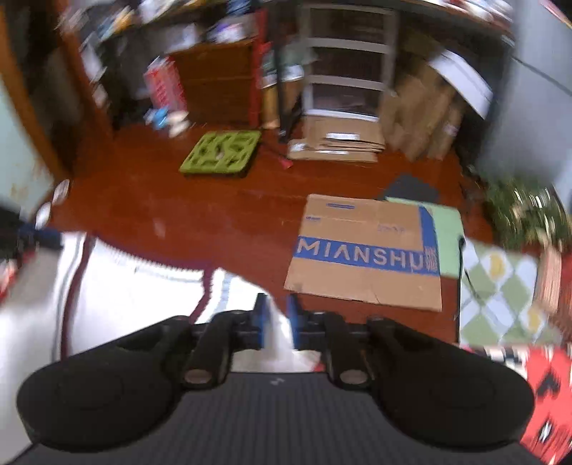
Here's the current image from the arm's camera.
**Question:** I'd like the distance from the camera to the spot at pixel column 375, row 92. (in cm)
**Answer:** 117.0

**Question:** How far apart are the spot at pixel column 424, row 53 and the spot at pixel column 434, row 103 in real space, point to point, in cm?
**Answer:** 25.8

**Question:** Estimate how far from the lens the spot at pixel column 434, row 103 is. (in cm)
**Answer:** 84.7

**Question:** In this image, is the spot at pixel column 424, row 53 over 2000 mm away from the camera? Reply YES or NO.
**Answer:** NO.

